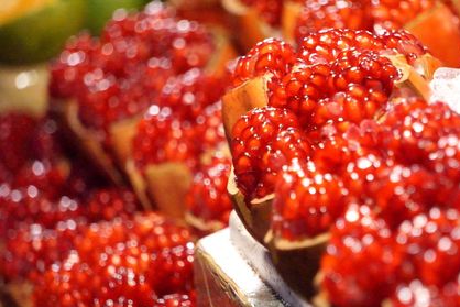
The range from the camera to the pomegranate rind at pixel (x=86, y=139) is 0.635 m.
